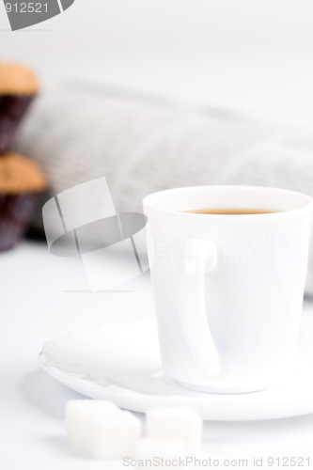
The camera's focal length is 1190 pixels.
depth from camera for the cup handle
[inches] Digits only.
Answer:
17.6
Range to the white sugar cube at (101, 429), in inches? Digits only.
Answer:
16.4
Compute the depth of the sugar cube at (83, 415) in camera coordinates. [inches] Digits only.
Answer:
16.6
How far away does pixel (237, 224) sit from the point where this was shot, in inches? Digits only.
Answer:
17.5
